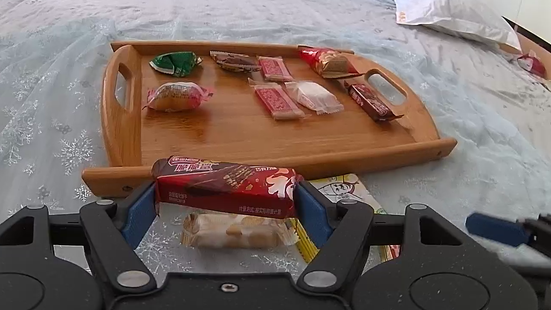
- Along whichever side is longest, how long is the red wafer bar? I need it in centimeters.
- 6.3 cm
